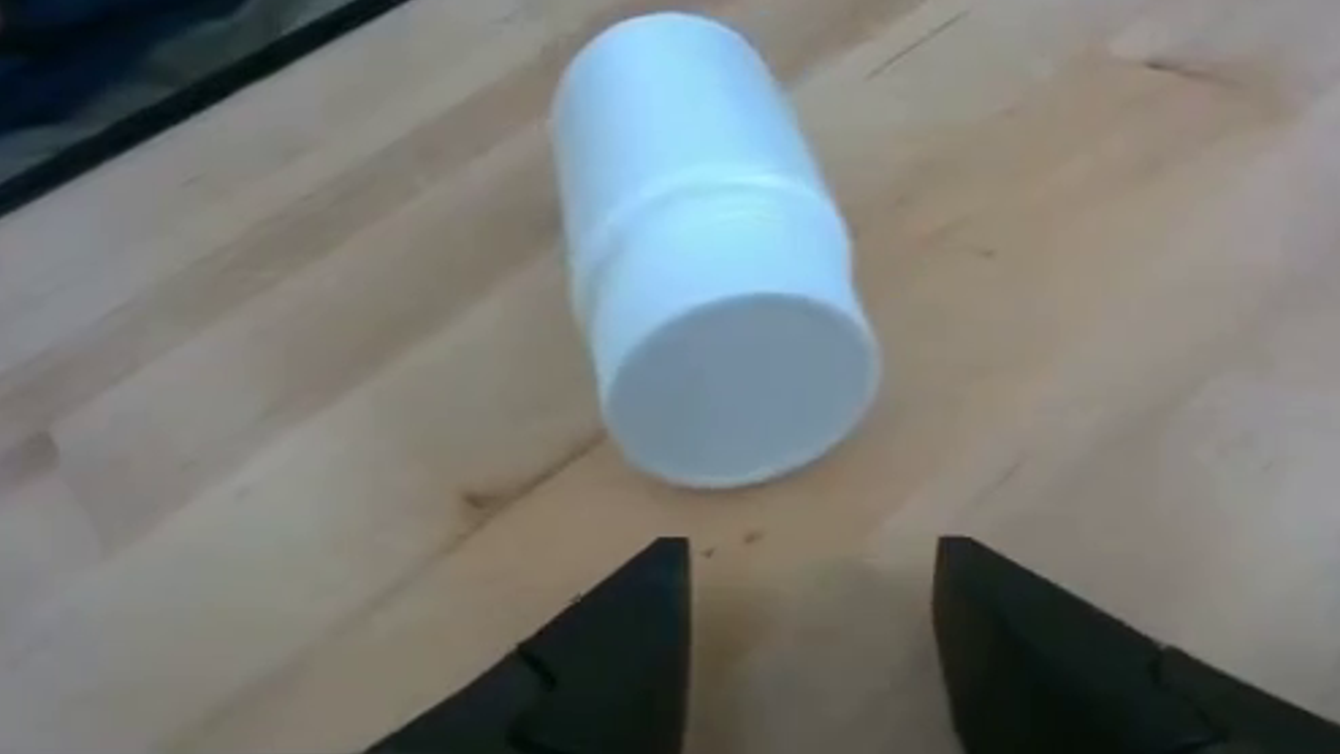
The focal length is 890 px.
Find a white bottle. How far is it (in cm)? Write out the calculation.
Pixel: (709, 237)
Edges: (573, 282), (838, 214)
Size in the image = sqrt((838 - 573)^2 + (282 - 214)^2) = 274 px
Actual size: about 3.6 cm
Distance = focal length * actual size / size in the image = 890 * 3.6 / 274 = 11.7 cm
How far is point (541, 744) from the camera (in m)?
0.061
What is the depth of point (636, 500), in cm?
13.3
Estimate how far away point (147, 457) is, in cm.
15.7
